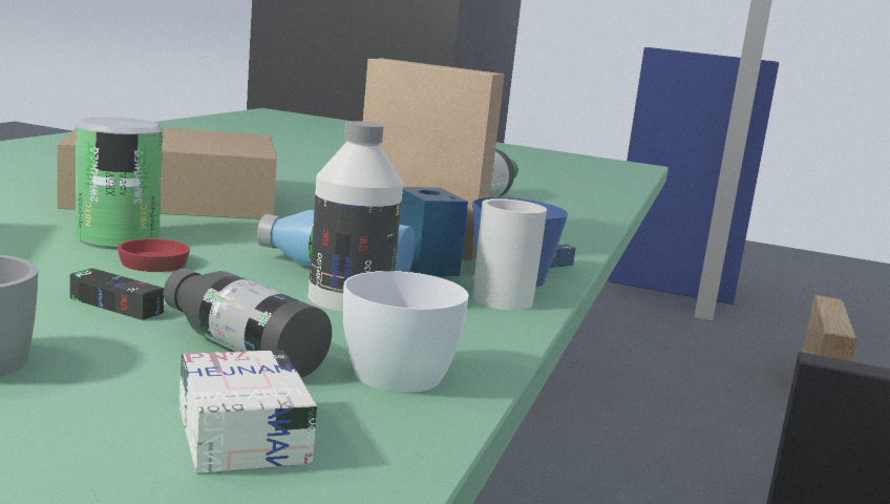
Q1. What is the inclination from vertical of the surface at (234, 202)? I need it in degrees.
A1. 0 deg

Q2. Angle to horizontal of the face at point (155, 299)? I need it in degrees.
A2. 90 deg

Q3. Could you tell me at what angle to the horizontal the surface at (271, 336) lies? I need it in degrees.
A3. 73 deg

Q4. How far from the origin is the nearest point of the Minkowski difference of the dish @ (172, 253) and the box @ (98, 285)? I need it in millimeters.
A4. 67 mm

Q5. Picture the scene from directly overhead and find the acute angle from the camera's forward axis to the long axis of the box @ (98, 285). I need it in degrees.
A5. 66 deg

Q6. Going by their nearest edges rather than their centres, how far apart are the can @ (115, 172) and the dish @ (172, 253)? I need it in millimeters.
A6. 15 mm

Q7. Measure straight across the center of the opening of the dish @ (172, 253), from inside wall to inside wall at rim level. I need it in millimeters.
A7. 54 mm

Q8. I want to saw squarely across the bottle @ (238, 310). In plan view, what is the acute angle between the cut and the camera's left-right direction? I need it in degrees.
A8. 52 deg

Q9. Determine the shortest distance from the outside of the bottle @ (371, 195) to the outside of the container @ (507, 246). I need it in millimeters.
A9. 73 mm

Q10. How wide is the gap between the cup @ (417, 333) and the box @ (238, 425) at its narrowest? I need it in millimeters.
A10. 52 mm

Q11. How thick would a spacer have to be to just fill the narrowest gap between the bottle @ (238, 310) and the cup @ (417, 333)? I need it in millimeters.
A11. 8 mm

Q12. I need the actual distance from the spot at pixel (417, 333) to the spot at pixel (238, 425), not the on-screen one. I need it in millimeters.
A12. 141 mm

